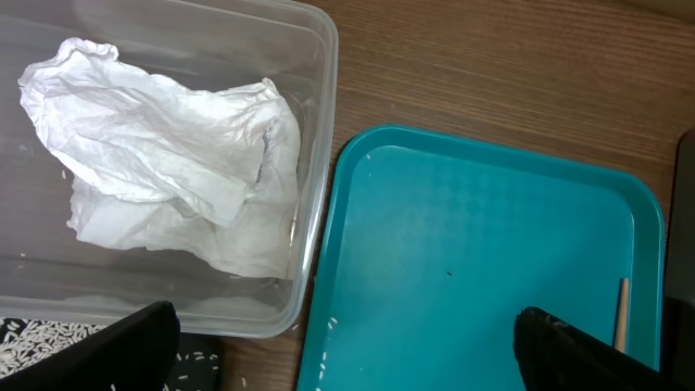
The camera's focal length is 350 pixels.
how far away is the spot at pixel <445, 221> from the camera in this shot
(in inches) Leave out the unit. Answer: 12.0
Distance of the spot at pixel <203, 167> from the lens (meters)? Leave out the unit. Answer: 0.223
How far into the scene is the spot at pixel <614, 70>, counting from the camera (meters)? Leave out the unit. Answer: 0.352
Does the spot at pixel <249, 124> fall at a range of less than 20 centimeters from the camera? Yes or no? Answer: no
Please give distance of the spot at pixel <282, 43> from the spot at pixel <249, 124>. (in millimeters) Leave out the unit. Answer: 64
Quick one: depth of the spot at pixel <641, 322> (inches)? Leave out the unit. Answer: 12.3
